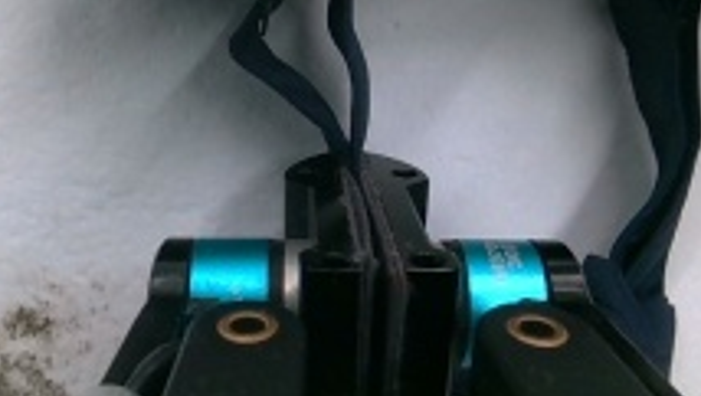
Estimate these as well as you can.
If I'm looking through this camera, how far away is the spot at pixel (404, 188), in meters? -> 0.090 metres
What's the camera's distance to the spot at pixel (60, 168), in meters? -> 0.110 metres
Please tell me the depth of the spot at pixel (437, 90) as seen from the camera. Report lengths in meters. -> 0.120 metres
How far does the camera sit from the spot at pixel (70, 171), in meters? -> 0.110 metres
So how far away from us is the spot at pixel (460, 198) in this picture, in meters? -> 0.119 metres
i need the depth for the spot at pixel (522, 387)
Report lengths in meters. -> 0.066 metres
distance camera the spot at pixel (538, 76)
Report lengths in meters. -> 0.123 metres
